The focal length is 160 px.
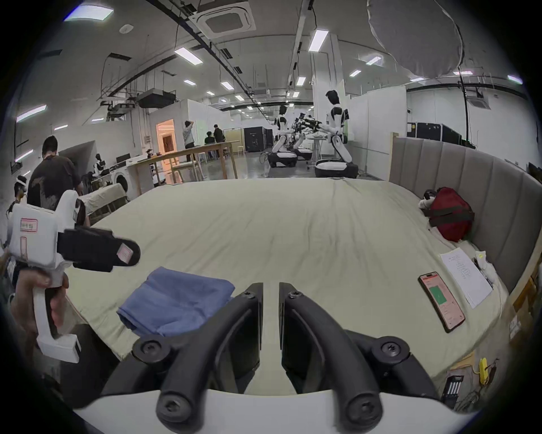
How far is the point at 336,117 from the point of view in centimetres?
194.3

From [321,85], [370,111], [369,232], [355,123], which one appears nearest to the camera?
[369,232]

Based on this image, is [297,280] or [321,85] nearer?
[297,280]

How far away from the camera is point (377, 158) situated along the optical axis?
2463 mm

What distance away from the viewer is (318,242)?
42.2 cm

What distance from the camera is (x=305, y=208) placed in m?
0.620

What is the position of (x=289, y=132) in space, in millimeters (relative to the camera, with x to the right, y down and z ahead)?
(433, -1958, 3368)

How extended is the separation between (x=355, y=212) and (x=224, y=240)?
1.587ft

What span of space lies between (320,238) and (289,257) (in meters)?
0.119

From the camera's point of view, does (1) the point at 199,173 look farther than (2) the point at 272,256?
Yes

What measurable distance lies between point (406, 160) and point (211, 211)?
116.9 cm

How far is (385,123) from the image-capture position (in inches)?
78.66

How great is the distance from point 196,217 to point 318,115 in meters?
5.839

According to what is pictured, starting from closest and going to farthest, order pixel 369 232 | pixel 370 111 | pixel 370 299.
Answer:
1. pixel 370 299
2. pixel 369 232
3. pixel 370 111

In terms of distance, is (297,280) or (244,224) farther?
(244,224)

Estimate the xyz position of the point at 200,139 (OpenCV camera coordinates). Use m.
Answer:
(-3.255, -3.595, 6.393)

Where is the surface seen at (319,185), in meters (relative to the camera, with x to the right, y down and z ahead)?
(0.282, -0.187, 0.903)

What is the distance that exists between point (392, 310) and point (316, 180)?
89.4cm

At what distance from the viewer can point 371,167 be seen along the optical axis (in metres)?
2.709

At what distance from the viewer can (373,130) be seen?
237.0cm

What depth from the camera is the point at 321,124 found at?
6.549 ft

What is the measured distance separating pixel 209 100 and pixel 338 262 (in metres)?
9.306

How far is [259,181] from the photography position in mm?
1032
